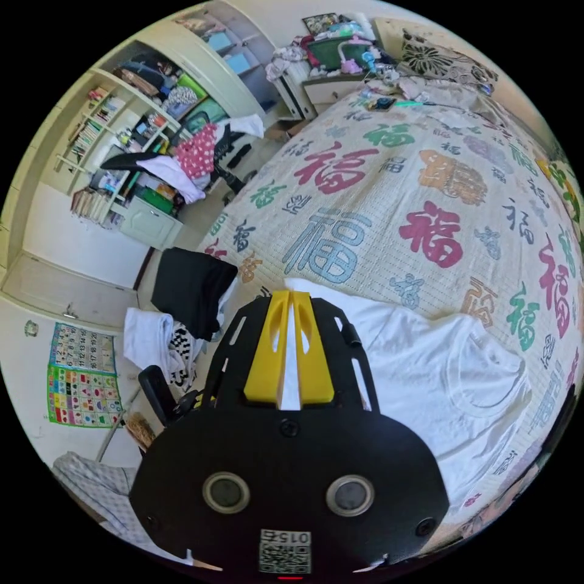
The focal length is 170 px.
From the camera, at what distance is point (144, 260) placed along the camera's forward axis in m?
2.02

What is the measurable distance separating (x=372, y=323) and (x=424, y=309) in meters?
0.09

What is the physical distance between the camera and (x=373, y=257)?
0.27m

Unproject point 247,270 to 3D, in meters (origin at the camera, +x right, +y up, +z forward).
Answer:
(-0.096, 0.057, 0.380)

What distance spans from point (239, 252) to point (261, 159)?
1.56 meters

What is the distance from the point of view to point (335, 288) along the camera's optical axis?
0.930ft

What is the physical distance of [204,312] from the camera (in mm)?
322

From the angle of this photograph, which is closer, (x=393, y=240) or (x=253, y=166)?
(x=393, y=240)

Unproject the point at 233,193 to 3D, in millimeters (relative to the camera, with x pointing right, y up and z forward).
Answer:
(-442, 791, 1158)

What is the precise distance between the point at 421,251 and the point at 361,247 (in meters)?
0.11

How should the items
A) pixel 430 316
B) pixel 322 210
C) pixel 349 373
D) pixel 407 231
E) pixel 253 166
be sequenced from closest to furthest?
pixel 349 373 < pixel 430 316 < pixel 407 231 < pixel 322 210 < pixel 253 166

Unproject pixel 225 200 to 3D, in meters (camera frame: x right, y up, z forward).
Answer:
(-0.538, 0.789, 1.241)

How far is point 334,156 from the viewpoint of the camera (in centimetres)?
37.6

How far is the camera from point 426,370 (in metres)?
0.18

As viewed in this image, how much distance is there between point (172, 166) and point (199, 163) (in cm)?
14.5

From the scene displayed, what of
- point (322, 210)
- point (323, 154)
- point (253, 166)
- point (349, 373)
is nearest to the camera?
point (349, 373)

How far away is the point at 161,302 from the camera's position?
1.218 ft

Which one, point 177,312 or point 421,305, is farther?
point 177,312

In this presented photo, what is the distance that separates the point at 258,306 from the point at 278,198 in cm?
40.7

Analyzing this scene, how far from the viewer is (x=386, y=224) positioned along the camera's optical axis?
0.27 metres

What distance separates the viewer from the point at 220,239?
467 mm

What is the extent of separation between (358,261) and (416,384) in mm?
218

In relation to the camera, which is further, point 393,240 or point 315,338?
point 393,240
